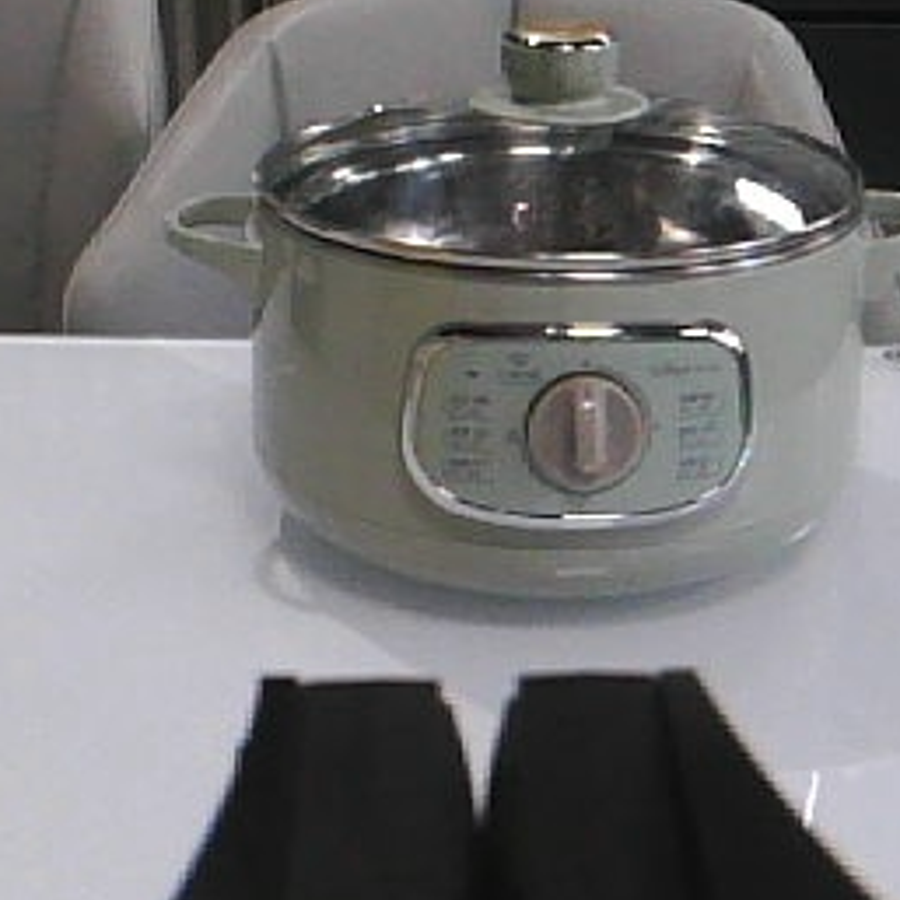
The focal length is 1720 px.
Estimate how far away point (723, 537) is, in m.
0.611
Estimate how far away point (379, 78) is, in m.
1.050
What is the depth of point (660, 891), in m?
0.098
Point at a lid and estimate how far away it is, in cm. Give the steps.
Position in the image: (677, 187)
Opposite edges: (260, 189), (859, 189)
Size in pixels = 859 - 260 = 599 px
True size: about 22.7 cm
Depth = focal length * true size / size in pixels = 1720 * 22.7 / 599 = 65.2 cm
